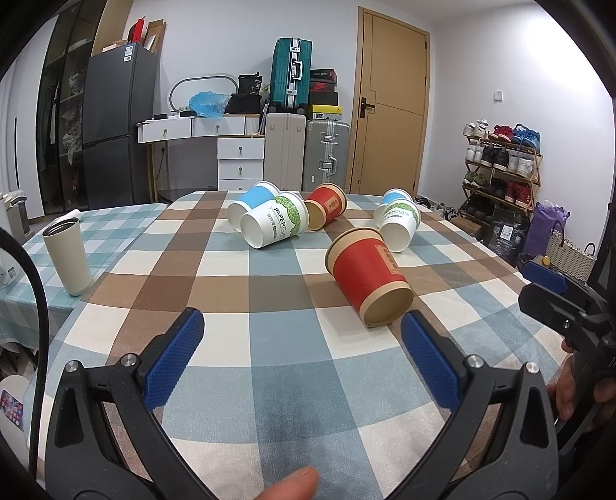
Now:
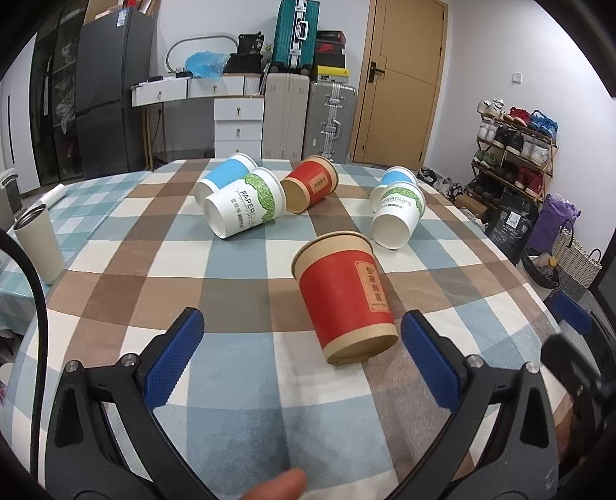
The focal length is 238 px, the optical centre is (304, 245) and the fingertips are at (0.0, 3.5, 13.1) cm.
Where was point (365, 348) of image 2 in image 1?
[389, 311]
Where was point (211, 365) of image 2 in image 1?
[267, 335]
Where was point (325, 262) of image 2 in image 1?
[353, 247]
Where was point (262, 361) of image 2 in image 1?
[310, 328]
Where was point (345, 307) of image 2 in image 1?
[371, 274]
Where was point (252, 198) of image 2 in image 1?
[283, 214]
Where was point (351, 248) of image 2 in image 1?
[370, 237]
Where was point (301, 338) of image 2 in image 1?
[338, 311]
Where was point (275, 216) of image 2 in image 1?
[299, 231]
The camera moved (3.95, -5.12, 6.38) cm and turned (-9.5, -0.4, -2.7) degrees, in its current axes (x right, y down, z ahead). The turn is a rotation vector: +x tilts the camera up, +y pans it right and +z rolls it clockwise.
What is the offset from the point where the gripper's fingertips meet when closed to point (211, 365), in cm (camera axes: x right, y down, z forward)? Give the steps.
Same point in image 1: (267, 335)
Lens distortion: too large to triangulate
Depth by eye ≈ 16.6 cm
Right of the camera ≈ -7.6 cm
Down from the camera ≈ 9.9 cm
From the fingertips = (right, down, depth) − fingertips = (-7.6, 9.9, 16.6) − (0.0, 3.5, 13.1) = (-7.6, 6.4, 3.5) cm
Is that point where the fingertips would close? no
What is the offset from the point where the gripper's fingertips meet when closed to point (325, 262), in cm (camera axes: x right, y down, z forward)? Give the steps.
Same point in image 1: (353, 247)
Lens distortion: small
With the camera's turn undone = (353, 247) rotated by (9.5, 0.4, 2.7) degrees = (356, 210)
Disparity in y = 210 − 262 = -52 px
Pixels from centre = 210 − 245 = -35 px
Depth = (focal length × move down − pixels from centre × move ahead) / disparity = (238 × (-5.12) − (-35) × 6.38) / (-52) = (-1218.56 − (-223.3)) / (-52) = -995.26 / (-52) = 19.1 cm
Right of the camera = (x − centre x) × depth / focal length = (325 − 304) × 19.1 / 238 = 1.7 cm
Down from the camera = (y − centre y) × depth / focal length = (262 − 245) × 19.1 / 238 = 1.4 cm
From the fingertips = (right, down, depth) − fingertips = (1.7, 1.4, 19.1) − (0.0, 3.5, 13.1) = (1.7, -2.1, 6.0) cm
Is that point where the fingertips would close? no
